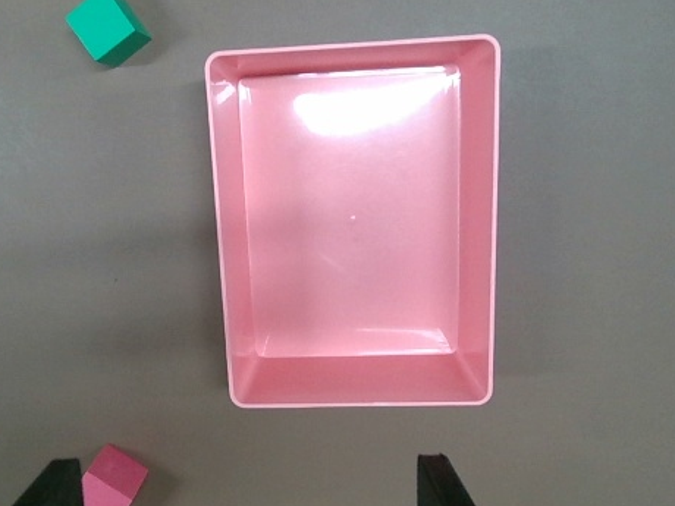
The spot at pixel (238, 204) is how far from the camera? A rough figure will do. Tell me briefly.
It's 0.56 m away.
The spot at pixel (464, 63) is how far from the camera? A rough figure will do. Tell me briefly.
It's 0.54 m away.
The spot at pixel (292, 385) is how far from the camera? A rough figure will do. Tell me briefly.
It's 0.57 m away.
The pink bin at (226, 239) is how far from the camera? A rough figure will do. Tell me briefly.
It's 0.52 m away.
